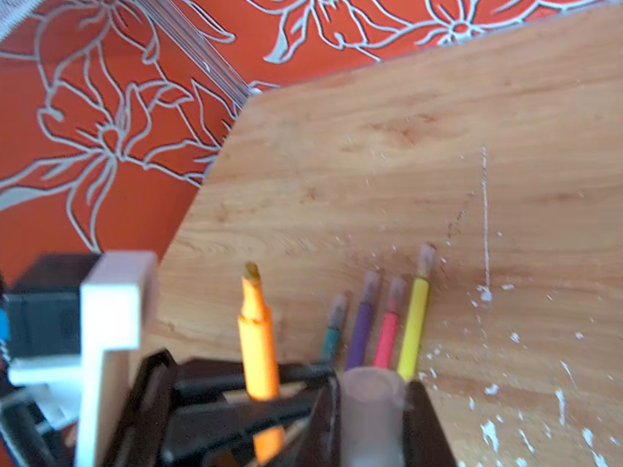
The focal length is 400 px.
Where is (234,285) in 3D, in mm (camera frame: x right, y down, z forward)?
(-102, 63, 600)

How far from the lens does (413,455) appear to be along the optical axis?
0.074m

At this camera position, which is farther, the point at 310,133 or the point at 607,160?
the point at 310,133

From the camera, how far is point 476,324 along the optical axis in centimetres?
36.6

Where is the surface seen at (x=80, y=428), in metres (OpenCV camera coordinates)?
(-0.090, 0.071, 0.191)

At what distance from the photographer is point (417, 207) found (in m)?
0.466

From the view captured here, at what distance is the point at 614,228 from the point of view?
0.322m

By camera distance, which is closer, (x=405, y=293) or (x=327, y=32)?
(x=405, y=293)

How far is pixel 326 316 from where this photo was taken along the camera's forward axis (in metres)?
0.478

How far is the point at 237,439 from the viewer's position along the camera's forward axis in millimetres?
206

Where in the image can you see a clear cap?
[370, 407]

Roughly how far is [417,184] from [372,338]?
0.177m

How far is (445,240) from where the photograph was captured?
0.423 m

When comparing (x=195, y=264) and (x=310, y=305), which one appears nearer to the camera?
(x=310, y=305)

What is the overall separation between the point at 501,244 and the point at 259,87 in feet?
2.177

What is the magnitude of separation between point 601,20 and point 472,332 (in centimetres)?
38.7

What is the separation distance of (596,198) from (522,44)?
24.7cm

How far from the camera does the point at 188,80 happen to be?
0.821m
